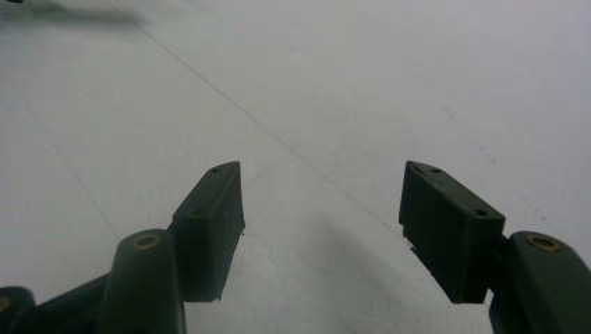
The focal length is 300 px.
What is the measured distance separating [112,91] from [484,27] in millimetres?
271

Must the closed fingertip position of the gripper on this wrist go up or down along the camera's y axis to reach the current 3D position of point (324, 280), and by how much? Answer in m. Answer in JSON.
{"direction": "down", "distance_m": 0.043}

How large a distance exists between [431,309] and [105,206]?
0.517ft

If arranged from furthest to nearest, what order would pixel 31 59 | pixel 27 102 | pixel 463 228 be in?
pixel 31 59, pixel 27 102, pixel 463 228

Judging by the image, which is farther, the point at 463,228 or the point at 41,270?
the point at 41,270

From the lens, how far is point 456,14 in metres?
0.239

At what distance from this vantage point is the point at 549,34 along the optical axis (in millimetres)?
225

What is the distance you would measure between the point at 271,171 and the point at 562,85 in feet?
0.646

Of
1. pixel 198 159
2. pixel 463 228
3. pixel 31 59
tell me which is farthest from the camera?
pixel 31 59

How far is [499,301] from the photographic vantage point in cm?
6.7

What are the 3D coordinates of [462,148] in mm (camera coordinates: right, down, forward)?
(93, -10, 168)

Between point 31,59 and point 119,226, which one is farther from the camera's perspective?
point 31,59

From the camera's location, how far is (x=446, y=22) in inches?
9.16

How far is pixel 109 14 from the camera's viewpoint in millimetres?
243

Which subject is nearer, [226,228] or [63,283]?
[226,228]

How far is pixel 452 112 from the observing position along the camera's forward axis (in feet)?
0.598

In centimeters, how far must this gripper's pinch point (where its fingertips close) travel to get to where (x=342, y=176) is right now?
4.9

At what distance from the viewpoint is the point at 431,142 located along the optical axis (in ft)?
0.557

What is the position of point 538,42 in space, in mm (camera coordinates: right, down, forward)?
(178, -91, 220)

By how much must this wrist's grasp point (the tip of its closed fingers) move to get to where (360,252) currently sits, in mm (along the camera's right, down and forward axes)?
(21, 32, 24)

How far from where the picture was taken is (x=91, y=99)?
0.624 ft

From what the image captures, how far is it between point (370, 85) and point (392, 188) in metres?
0.075

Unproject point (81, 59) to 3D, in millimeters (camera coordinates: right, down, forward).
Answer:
(-151, -76, 212)

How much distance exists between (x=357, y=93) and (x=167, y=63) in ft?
0.431

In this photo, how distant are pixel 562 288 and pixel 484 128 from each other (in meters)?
0.145

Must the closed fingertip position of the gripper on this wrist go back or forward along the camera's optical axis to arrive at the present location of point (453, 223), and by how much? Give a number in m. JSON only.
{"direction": "back", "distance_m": 0.039}

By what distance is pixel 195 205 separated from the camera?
0.239 feet
